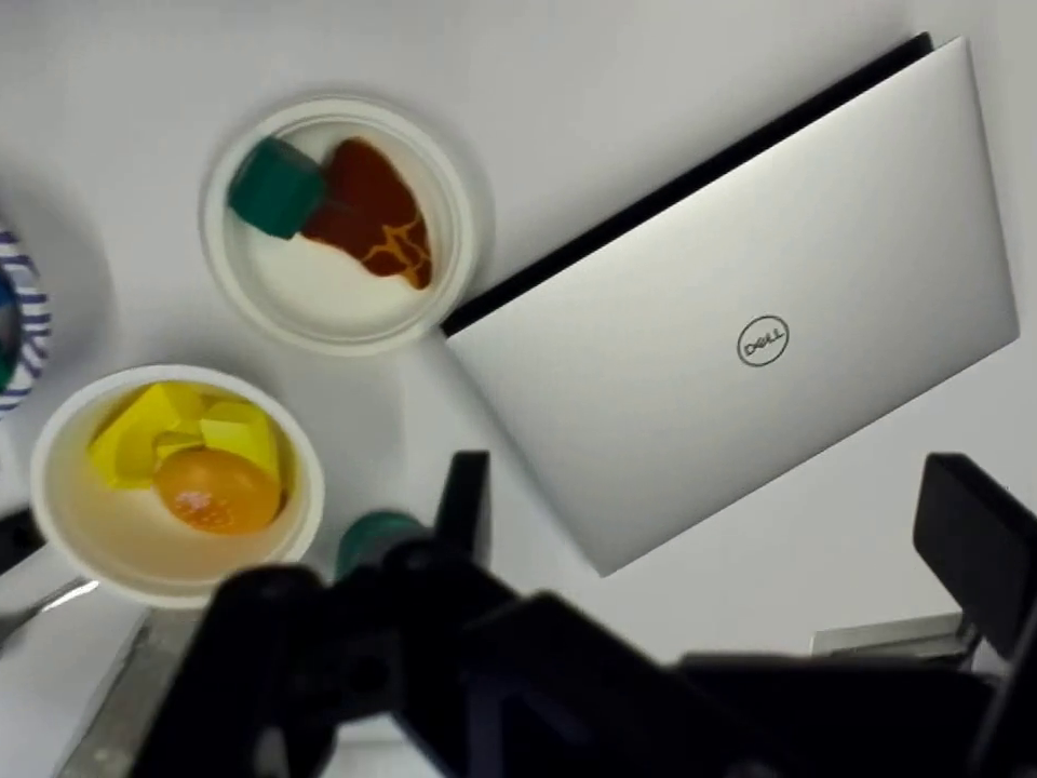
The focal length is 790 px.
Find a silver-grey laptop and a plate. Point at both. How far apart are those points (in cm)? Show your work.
Silver-grey laptop: pixel (676, 325), depth ≈ 49.5 cm
Plate: pixel (336, 332), depth ≈ 48.3 cm
Difference across the image ≈ 20.9 cm
Depth difference = 49.5 − 48.3 = 1.2 cm
Straight-line distance = √(difference across the image² + depth difference²) = √(20.9² + 1.2²) = 20.9 cm
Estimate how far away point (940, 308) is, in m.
0.536
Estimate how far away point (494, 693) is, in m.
0.093
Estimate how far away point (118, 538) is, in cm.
45.6
